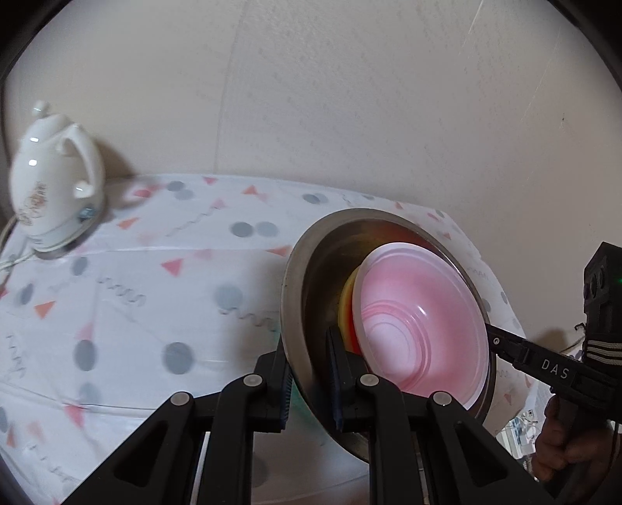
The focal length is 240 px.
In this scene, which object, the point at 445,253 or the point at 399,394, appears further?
the point at 445,253

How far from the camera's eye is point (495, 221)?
0.81m

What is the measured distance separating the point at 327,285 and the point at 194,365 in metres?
0.14

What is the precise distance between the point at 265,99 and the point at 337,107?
12.2 cm

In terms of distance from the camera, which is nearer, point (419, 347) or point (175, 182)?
point (419, 347)

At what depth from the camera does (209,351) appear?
0.648 feet

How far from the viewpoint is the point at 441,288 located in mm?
161

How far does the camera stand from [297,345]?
99mm

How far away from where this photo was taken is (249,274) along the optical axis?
26.5 cm

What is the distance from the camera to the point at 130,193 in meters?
0.28

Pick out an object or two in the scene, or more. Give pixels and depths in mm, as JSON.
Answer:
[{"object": "steel bowl", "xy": [311, 295], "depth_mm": 129}]

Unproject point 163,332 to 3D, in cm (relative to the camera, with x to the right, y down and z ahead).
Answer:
(-13.8, 5.9, 19.2)

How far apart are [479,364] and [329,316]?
117 mm

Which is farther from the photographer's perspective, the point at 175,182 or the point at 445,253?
the point at 175,182

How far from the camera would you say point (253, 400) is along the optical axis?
0.229 feet

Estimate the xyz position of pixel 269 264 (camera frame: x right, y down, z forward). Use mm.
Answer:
(-47, -8, 282)

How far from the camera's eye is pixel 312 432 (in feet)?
0.58

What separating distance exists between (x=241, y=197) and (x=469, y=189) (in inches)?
26.48
